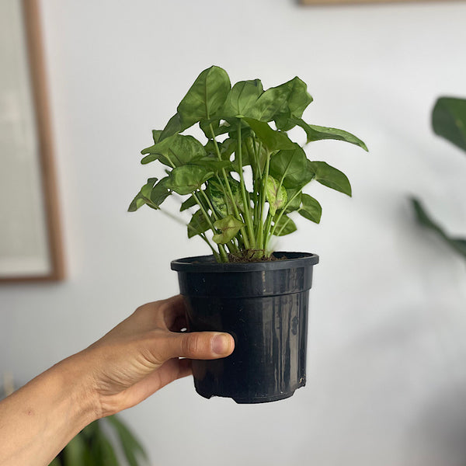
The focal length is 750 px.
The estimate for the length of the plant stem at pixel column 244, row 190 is 111 mm.
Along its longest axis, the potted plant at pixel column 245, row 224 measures 287 mm.
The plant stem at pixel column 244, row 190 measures 4 mm across.
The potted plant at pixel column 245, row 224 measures 189 mm across.
